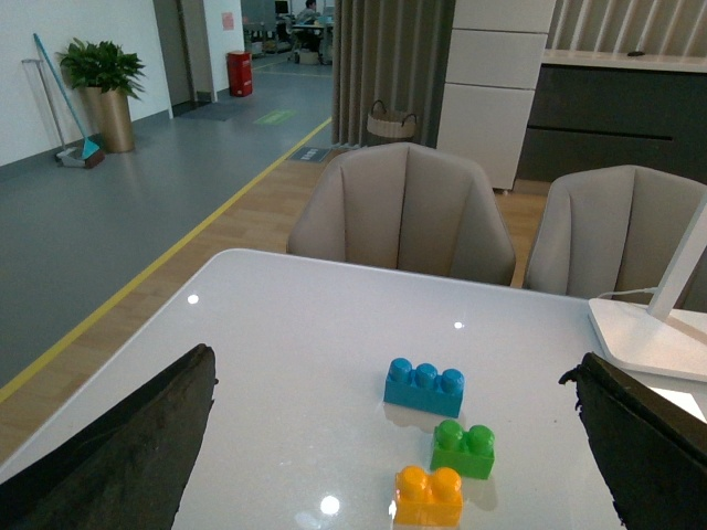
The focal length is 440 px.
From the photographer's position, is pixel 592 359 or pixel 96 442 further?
pixel 592 359

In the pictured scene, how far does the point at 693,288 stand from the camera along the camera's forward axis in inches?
33.04

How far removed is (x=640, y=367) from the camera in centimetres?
64.5

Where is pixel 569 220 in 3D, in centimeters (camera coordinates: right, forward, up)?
(43.1, 87.0, 10.0)

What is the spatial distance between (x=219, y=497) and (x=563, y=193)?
80.3 centimetres

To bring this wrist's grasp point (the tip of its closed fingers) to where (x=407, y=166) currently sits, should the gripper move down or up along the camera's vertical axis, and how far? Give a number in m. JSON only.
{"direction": "up", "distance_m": 0.234}

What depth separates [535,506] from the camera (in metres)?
0.451

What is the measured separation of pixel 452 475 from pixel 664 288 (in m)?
0.530

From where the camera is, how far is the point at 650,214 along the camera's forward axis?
0.879 metres

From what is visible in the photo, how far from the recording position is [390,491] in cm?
46.5

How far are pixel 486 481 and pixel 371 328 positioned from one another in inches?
11.65

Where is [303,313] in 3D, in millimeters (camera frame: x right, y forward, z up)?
(-82, 744, -71)

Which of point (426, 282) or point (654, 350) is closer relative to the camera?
point (654, 350)

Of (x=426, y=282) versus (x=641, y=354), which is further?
(x=426, y=282)

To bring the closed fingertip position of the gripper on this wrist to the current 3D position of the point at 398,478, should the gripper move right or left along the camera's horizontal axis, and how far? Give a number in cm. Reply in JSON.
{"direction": "right", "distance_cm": 3.5}

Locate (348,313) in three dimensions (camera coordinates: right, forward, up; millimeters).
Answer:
(-6, 749, -72)

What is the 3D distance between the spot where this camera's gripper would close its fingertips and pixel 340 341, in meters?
0.587

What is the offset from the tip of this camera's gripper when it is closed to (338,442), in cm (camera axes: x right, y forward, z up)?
(-2.5, 41.8, -18.1)

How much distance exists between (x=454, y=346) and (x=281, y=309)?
29.2 centimetres

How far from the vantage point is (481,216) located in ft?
2.885

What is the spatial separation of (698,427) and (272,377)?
0.576 metres

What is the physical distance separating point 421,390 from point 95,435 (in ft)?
1.644

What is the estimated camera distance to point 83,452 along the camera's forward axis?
2.60 inches

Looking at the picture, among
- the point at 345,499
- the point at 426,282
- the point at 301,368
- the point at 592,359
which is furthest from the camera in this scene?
the point at 426,282

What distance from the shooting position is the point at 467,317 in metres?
0.751

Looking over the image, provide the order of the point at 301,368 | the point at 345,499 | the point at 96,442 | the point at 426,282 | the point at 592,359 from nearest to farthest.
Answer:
the point at 96,442, the point at 592,359, the point at 345,499, the point at 301,368, the point at 426,282

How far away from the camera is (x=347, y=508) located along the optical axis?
17.64 inches
